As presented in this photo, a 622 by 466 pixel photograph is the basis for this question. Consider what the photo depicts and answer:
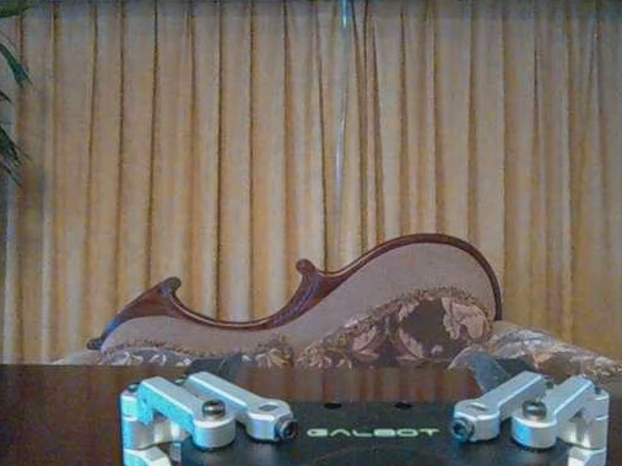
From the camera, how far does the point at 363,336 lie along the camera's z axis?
171.2 cm

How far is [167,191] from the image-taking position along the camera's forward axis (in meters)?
2.586

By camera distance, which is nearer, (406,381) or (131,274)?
(406,381)

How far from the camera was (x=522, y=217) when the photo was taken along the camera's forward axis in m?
2.513

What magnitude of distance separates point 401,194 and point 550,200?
79.8cm

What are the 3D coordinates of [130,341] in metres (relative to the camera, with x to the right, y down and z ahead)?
(-0.671, 0.407, 1.807)

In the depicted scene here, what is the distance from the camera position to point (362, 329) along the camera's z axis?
172.5 cm

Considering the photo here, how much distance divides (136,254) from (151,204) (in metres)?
0.279

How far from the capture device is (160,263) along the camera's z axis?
257.2cm

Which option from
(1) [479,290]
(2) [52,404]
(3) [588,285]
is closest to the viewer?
(2) [52,404]

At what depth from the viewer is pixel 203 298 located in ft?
8.336

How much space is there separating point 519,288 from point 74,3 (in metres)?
2.845

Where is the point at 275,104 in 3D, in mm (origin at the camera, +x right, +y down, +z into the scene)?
(-184, -678, 2582)

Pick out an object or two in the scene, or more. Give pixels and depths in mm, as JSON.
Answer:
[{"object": "tabletop", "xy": [46, 432], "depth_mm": 542}]

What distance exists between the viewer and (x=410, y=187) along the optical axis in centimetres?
255.5

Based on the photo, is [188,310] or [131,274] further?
[131,274]

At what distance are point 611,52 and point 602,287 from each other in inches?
49.98

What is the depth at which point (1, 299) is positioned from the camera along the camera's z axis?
102.54 inches
